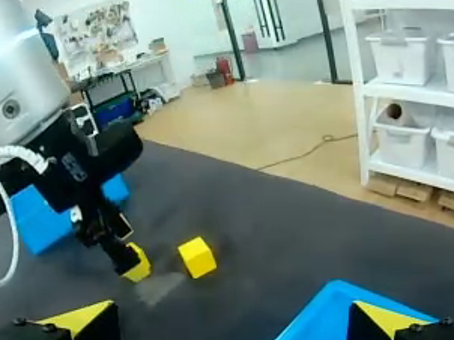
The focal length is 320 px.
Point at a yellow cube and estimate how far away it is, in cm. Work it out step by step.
Pixel: (199, 259)
Opposite edges: (190, 241), (206, 273)
Size in the image = sqrt((206 - 190)^2 + (273 - 241)^2) = 36 px
Real size: about 4.1 cm
Distance = focal length * real size / size in the image = 320 * 4.1 / 36 = 36.4 cm
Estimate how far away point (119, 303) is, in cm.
34.7
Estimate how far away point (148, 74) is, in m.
4.030
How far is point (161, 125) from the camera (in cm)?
341.6
